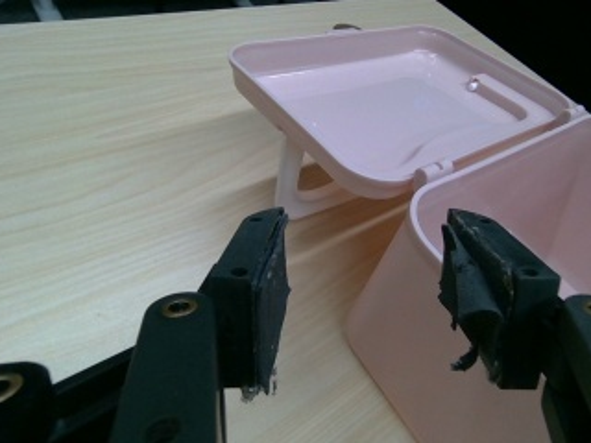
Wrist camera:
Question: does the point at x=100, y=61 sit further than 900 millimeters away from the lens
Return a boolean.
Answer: false

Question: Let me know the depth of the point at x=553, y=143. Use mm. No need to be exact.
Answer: About 245 millimeters.

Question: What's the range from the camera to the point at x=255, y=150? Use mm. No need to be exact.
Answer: 361 millimeters or so.

